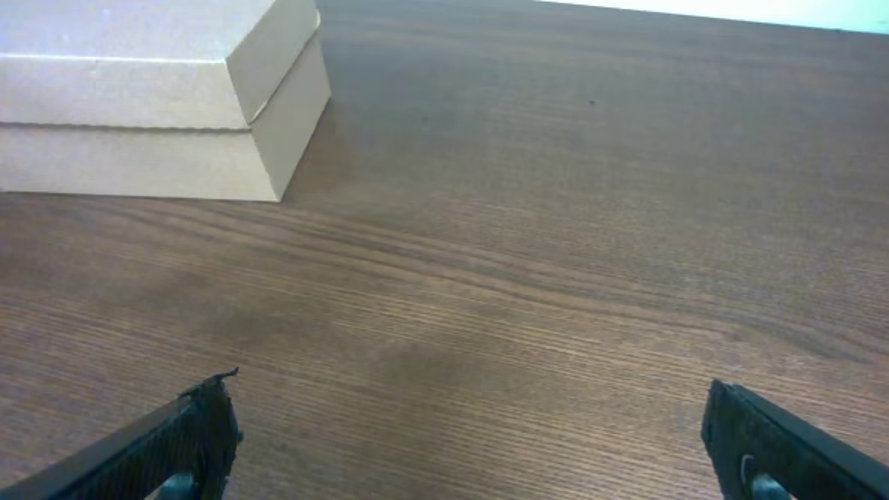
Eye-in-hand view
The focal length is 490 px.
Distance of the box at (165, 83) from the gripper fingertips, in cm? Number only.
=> 26.1
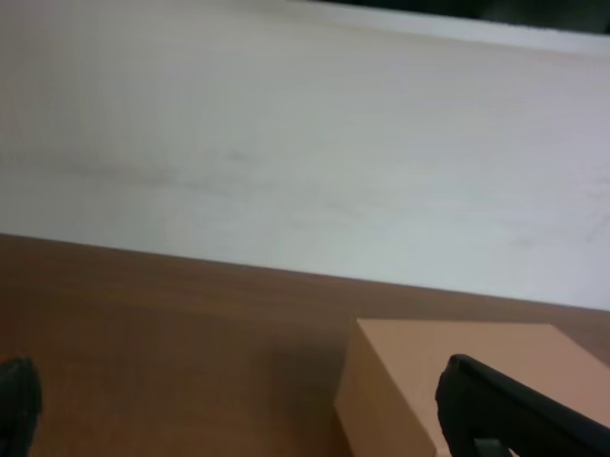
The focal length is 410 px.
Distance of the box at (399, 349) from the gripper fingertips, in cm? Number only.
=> 27.1
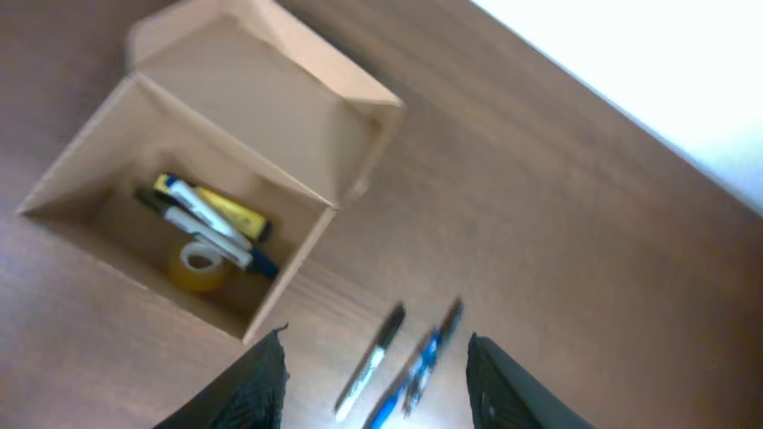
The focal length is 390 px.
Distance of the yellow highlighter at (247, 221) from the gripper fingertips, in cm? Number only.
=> 33.7
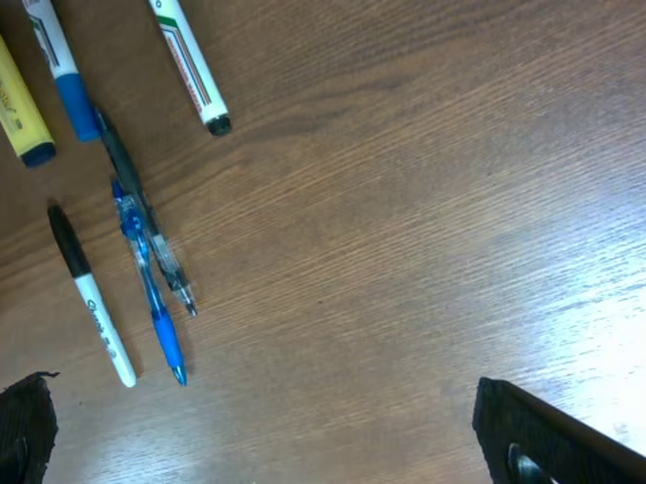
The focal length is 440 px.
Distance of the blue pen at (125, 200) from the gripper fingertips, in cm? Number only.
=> 21.3
